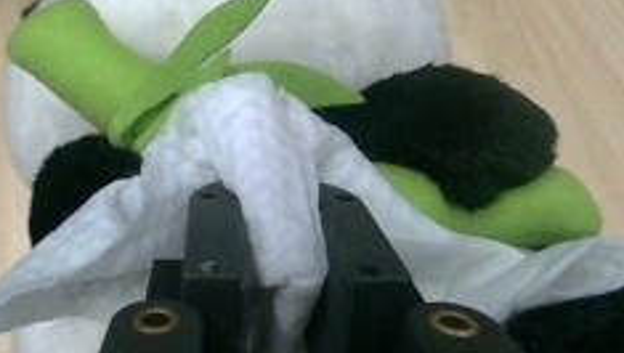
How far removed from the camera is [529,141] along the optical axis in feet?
0.439

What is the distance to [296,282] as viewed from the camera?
0.084m

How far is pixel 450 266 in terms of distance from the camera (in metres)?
0.111

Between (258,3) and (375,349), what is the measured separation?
0.321ft

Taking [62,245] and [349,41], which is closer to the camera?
[62,245]

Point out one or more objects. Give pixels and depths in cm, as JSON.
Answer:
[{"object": "green leaf stalk", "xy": [102, 67], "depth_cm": 13.3}, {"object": "white tissue", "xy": [274, 173], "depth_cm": 9.6}]

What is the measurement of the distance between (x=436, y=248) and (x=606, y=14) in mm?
235

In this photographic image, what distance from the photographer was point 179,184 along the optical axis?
0.111 m

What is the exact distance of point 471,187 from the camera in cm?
11.6

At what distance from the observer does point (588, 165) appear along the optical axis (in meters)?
0.253

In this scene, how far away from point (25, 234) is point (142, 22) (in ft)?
0.378

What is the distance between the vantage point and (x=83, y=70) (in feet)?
0.438

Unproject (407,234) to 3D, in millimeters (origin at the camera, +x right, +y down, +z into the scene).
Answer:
(17, 11, 111)

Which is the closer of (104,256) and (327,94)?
(104,256)

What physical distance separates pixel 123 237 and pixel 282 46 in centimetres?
6.8

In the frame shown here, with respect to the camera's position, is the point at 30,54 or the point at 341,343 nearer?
the point at 341,343

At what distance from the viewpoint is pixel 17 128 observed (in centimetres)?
15.3

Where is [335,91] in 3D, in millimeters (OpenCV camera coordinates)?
(5, -21, 149)
